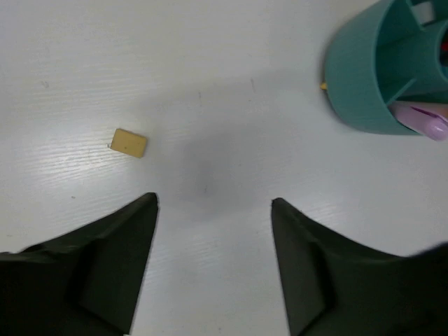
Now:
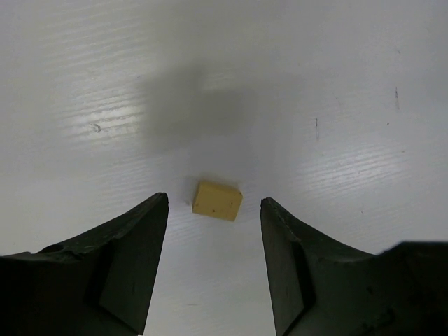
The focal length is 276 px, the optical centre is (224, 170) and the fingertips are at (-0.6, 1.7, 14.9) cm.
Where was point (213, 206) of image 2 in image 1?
[125, 144]
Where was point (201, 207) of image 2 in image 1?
[115, 144]
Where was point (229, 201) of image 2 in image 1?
[137, 141]
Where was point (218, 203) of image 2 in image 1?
[128, 142]
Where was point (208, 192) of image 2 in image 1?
[122, 133]
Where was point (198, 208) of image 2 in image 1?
[113, 144]
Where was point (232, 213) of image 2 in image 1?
[139, 151]
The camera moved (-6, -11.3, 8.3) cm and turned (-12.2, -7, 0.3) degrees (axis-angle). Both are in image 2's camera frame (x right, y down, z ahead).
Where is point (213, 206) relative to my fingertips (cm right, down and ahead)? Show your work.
In image 1: (125, 144)
Lens distortion: small
Without the rotation = (125, 144) rotated by (12.2, 7, -0.3) degrees = (158, 85)
Shift in y = 85 − 206 = -121 px
Pixels from centre = 85 − 170 = -85 px
Depth = (focal length × move down − pixels from centre × move ahead) ÷ shift = (276 × (-11.3) − (-85) × 8.3) ÷ (-121) = (-3118.8 − (-705.5)) ÷ (-121) = -2413.3 ÷ (-121) = 19.9 cm
Right of the camera = (x − centre x) × depth ÷ focal length = (213 − 224) × 19.9 ÷ 276 = -0.8 cm
Down from the camera = (y − centre y) × depth ÷ focal length = (206 − 170) × 19.9 ÷ 276 = 2.6 cm
From the fingertips = (right, down, depth) − fingertips = (-0.8, 2.6, 19.9) − (-0.6, 1.7, 14.9) = (-0.2, 0.9, 5.0) cm
Between the fingers? no
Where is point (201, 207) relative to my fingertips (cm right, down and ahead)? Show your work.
In image 1: (115, 144)
Lens distortion: small
Without the rotation = (115, 144) rotated by (12.2, 7, -0.3) degrees = (148, 85)
Shift in y = 85 − 207 = -122 px
Pixels from centre = 85 − 170 = -85 px
Depth = (focal length × move down − pixels from centre × move ahead) ÷ shift = (276 × (-11.3) − (-85) × 8.3) ÷ (-122) = (-3118.8 − (-705.5)) ÷ (-122) = -2413.3 ÷ (-122) = 19.8 cm
Right of the camera = (x − centre x) × depth ÷ focal length = (201 − 224) × 19.8 ÷ 276 = -1.7 cm
Down from the camera = (y − centre y) × depth ÷ focal length = (207 − 170) × 19.8 ÷ 276 = 2.7 cm
From the fingertips = (right, down, depth) − fingertips = (-1.7, 2.7, 19.8) − (-0.6, 1.7, 14.9) = (-1.1, 1.0, 4.9) cm
Between the fingers? no
